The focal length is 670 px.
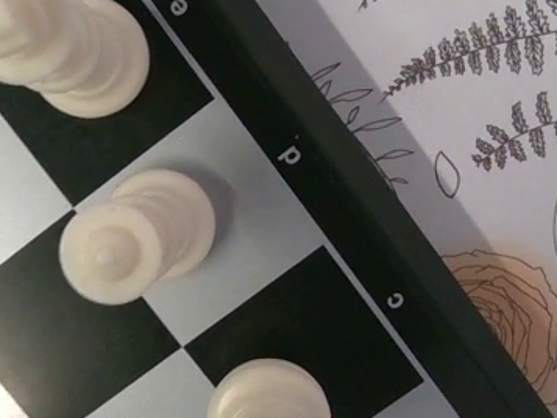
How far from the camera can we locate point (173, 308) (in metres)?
0.120

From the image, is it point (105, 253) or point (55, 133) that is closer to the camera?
point (105, 253)

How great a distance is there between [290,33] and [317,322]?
5.6 cm

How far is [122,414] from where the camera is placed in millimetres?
121

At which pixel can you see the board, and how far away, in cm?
[337, 228], 11.8 cm

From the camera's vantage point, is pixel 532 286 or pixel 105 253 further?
pixel 532 286

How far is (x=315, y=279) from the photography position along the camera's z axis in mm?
119

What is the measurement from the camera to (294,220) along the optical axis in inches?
4.66

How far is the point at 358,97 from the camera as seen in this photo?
133 mm

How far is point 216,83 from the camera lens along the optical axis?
0.116 metres

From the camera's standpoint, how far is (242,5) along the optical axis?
11.5 centimetres

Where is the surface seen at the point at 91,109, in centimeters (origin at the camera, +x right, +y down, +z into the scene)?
(-3.1, -1.6, 11.0)

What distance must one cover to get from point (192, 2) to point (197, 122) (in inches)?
0.79

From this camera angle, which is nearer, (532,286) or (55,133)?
(55,133)

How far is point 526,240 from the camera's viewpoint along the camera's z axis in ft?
0.446

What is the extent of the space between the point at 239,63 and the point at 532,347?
8.3 centimetres

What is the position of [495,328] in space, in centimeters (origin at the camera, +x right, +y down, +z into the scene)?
(4.5, 2.5, 13.8)

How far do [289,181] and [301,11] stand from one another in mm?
36
